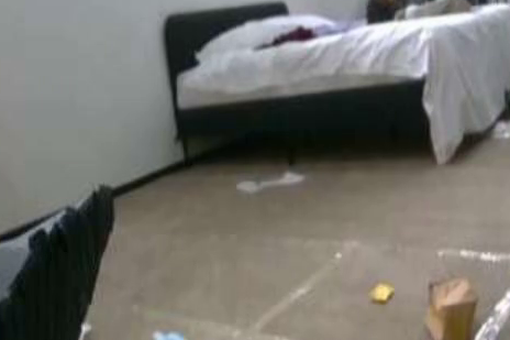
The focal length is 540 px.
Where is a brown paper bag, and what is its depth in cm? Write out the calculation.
Location: (452, 299)
Edges: (429, 309), (474, 315)
Span in the image = sqrt((474 - 429)^2 + (315 - 309)^2) = 45 px
True span ≈ 10.1 cm
Depth = focal length * true span / span in the image = 540 * 10.1 / 45 = 121.2 cm
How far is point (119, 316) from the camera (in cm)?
177.6
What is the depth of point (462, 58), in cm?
277.7
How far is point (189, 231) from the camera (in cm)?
249.0
